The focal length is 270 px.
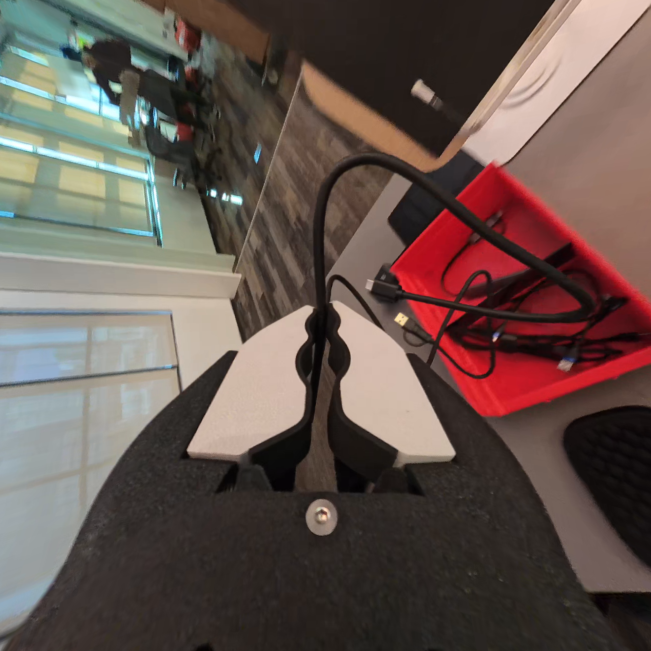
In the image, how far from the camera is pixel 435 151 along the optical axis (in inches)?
14.89

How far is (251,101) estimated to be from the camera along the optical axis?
307.0 cm

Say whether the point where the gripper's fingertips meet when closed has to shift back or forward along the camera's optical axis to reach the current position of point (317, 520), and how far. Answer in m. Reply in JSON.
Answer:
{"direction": "back", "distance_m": 0.093}

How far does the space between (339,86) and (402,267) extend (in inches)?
11.10

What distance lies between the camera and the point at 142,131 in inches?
186.05

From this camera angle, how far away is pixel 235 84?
3437mm

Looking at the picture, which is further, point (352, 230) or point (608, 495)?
point (352, 230)

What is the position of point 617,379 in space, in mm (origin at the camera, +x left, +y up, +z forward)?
(-373, -69, 349)

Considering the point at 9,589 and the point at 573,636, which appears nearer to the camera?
the point at 573,636

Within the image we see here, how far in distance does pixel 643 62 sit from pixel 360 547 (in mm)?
587

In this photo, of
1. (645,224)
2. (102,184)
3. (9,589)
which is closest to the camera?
(645,224)

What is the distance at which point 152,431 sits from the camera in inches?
2.65

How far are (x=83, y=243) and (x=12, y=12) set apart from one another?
447.2 centimetres

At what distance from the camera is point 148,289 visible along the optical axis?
3.02 m

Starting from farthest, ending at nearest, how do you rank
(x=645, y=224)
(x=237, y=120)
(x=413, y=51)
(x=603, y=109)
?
(x=237, y=120), (x=603, y=109), (x=645, y=224), (x=413, y=51)

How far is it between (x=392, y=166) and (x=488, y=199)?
0.41 m

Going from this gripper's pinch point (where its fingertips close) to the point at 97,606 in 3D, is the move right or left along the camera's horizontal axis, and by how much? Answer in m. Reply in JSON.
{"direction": "left", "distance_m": 0.032}

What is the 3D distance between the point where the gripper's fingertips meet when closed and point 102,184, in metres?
5.44

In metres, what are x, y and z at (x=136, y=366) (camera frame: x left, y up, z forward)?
(1.833, -0.399, 2.643)

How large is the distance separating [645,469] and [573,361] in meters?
0.14

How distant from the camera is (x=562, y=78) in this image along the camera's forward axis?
0.38 meters

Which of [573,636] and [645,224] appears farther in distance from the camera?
[645,224]

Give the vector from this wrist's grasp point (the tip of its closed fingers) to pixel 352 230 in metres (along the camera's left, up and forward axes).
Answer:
(-0.175, 0.616, 1.642)

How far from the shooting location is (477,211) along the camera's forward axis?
439 millimetres

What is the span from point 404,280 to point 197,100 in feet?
16.58

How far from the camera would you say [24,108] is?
416.5 cm

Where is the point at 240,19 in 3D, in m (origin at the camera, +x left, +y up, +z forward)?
(0.643, 2.323, 2.076)
